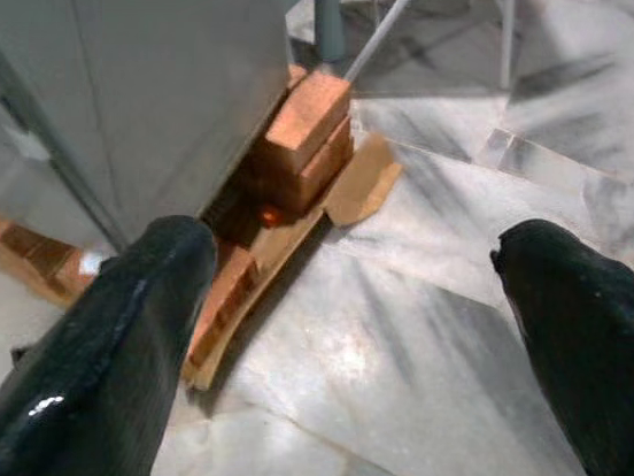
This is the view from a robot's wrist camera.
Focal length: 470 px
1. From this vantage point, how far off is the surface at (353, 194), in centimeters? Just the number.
89.8
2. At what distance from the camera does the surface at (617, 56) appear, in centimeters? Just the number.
117.3
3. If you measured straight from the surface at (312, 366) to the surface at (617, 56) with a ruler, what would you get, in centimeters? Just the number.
111.4
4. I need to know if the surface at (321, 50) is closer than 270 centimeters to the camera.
Yes
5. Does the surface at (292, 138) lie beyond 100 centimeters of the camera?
No
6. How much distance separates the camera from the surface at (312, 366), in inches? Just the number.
30.1
